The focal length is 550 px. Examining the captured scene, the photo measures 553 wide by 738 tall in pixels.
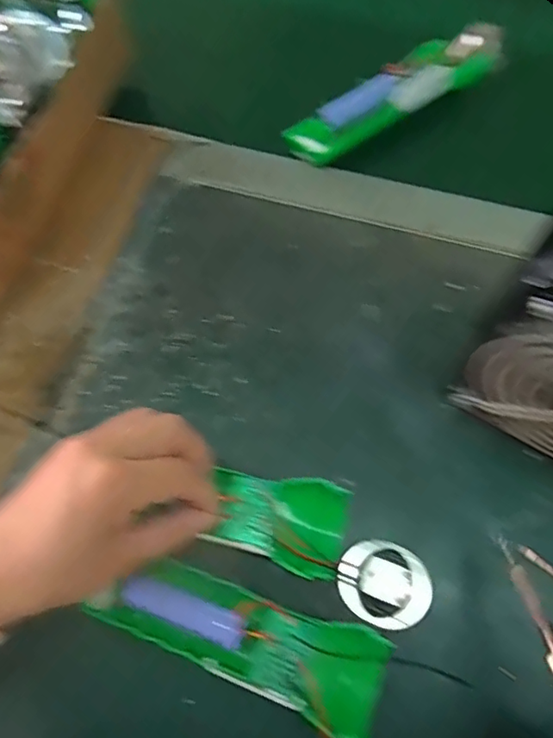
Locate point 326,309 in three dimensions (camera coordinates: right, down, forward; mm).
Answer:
(34, -40, 371)

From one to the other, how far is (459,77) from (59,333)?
1.119ft

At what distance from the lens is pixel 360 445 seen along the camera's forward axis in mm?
353

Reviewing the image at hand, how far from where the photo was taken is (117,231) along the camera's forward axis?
40.1 cm

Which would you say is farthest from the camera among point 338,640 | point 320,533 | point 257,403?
point 257,403

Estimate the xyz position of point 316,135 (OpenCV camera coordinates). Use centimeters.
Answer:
(2.9, -17.2, 40.6)

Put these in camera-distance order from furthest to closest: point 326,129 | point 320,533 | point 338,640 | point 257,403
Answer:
1. point 326,129
2. point 257,403
3. point 320,533
4. point 338,640

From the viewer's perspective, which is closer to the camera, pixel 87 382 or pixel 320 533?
pixel 320 533

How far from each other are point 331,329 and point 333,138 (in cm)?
14.7

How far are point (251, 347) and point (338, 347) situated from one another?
57 millimetres

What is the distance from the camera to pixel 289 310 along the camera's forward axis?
1.221 feet

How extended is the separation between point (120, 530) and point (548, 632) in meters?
0.20

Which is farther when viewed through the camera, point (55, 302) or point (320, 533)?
point (55, 302)

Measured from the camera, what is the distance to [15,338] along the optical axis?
0.37 m

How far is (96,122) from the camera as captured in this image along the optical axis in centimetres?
42.1

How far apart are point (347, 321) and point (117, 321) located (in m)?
0.16

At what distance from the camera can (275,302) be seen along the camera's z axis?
1.234ft

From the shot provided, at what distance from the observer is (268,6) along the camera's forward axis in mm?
684

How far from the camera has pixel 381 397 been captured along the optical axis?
0.35 metres

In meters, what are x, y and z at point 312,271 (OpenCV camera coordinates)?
(0.025, -0.068, 0.384)

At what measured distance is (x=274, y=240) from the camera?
397 mm

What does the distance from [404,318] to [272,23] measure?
525mm
